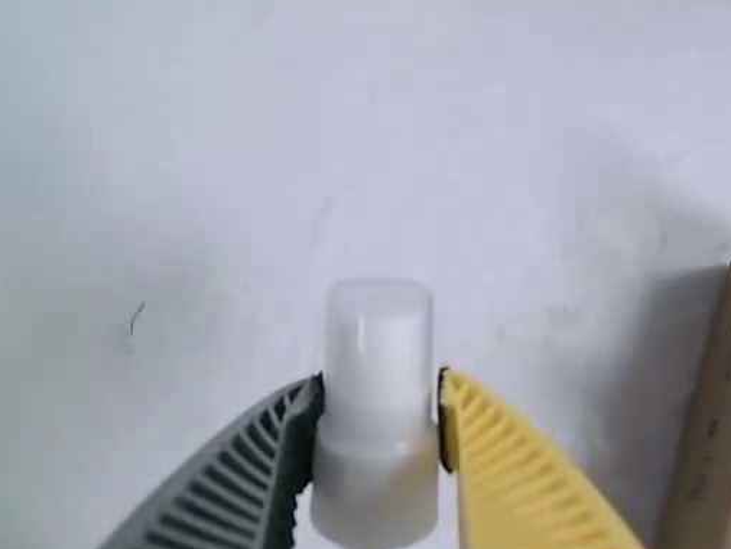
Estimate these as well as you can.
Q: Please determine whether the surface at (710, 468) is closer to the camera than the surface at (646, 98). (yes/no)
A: Yes.
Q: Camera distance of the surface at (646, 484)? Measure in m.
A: 0.253 m.
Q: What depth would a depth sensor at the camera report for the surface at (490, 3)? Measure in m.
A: 0.350 m.
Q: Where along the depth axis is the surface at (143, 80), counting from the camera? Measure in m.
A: 0.323 m.
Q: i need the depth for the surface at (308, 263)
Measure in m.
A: 0.287 m.
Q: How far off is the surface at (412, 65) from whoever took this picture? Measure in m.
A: 0.333 m.
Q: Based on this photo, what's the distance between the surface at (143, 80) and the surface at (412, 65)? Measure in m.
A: 0.133 m.
